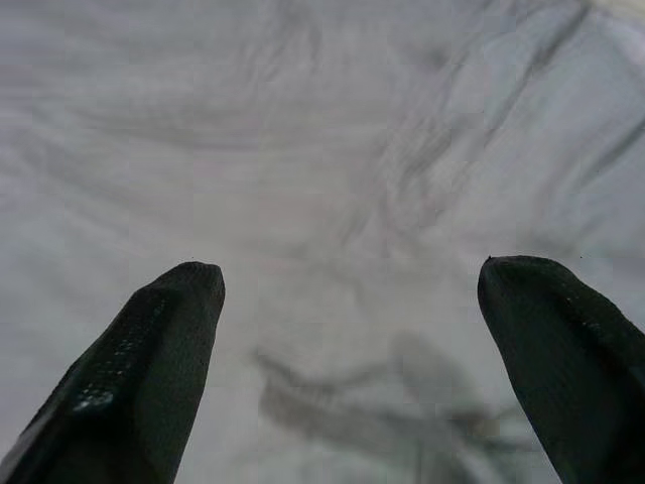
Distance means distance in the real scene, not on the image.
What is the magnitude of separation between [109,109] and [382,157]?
0.290 metres

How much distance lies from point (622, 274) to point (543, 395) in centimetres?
21.1

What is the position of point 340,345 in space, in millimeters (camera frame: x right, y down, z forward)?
(8, 61, 242)

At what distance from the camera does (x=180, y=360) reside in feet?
0.241

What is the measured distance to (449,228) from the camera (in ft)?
0.805

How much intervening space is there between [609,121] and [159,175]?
1.138ft

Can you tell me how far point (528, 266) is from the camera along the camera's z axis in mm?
85

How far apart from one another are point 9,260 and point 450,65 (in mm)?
389

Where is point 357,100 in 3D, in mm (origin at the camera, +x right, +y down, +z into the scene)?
(29, -132, 377)

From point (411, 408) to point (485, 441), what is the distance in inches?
1.45

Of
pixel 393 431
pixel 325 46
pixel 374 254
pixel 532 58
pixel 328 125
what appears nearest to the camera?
pixel 393 431

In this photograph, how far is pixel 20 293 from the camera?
29.6cm

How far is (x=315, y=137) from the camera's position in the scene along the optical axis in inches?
14.10

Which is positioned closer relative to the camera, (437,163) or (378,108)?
(437,163)

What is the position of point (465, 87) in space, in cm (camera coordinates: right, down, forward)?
(10.5, -11.7, 30.6)

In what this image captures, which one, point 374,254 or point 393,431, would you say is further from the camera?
point 374,254

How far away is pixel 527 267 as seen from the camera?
3.34 inches

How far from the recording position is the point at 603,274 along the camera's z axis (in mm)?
237

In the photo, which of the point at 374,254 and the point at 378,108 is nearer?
the point at 374,254

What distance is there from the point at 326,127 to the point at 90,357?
0.325 m

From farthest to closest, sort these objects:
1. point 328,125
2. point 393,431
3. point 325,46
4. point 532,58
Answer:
point 325,46 > point 328,125 > point 532,58 > point 393,431

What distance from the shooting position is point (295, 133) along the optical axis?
14.37 inches

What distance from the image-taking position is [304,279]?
0.900ft
